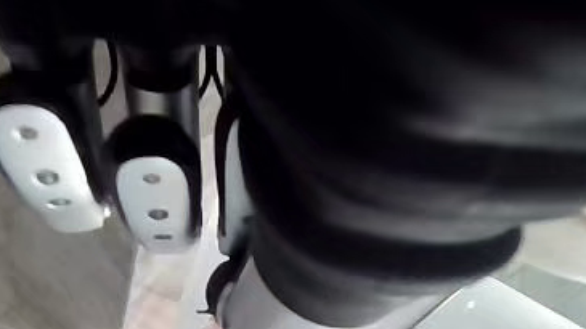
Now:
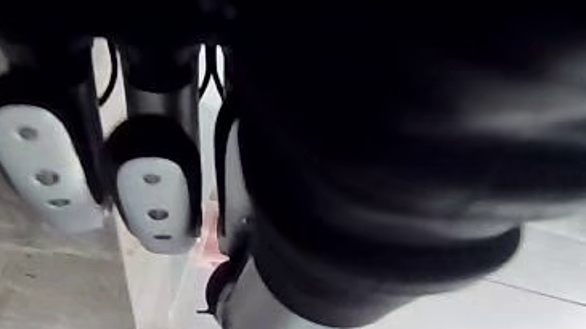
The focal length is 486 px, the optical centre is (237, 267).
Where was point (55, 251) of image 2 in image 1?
out of view
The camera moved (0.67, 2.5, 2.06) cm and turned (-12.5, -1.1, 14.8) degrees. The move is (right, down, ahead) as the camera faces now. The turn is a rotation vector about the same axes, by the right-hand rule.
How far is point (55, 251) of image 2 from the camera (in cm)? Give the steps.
Match in image 1: out of view, so can't triangulate
Depth ≈ 24.0 cm
